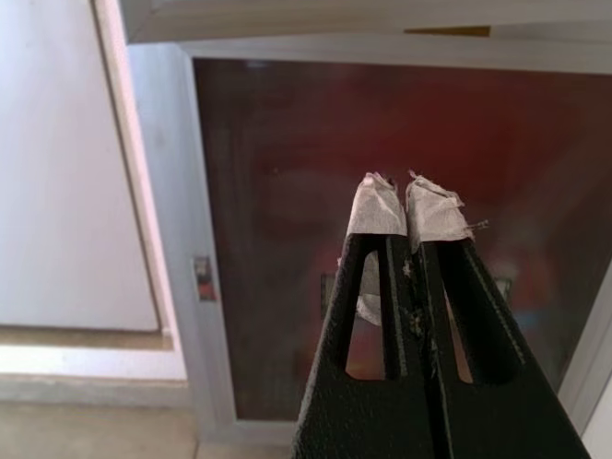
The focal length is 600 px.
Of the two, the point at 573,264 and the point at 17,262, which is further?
the point at 17,262

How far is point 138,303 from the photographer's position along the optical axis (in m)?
1.257

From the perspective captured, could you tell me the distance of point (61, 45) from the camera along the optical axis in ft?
3.022

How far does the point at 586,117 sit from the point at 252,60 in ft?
1.304

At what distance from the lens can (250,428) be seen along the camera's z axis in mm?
1101

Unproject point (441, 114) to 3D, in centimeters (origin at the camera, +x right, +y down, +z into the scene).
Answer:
(16.2, -13.6, 69.5)

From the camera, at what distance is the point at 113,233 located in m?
1.146

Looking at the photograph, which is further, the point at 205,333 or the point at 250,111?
the point at 205,333

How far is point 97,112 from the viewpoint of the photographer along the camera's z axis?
0.988 meters

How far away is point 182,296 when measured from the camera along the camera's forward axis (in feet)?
2.978

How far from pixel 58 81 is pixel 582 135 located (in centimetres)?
77.7

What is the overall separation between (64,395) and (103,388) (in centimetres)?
9.7

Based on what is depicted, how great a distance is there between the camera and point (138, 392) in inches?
54.02

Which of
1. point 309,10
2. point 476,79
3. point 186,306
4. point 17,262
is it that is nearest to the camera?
point 309,10

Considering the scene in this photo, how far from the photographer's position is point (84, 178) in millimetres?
1071

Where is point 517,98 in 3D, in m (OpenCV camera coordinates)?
(0.247, -0.153, 0.673)

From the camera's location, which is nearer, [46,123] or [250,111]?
[250,111]

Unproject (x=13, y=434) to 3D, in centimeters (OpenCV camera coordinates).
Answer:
(-63.5, 44.8, 135.0)

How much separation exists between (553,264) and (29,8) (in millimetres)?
843

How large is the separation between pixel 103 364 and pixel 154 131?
768mm

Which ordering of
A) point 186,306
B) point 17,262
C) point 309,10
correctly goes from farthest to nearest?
1. point 17,262
2. point 186,306
3. point 309,10

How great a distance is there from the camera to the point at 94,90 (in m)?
0.965

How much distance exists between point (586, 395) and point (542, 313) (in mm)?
232
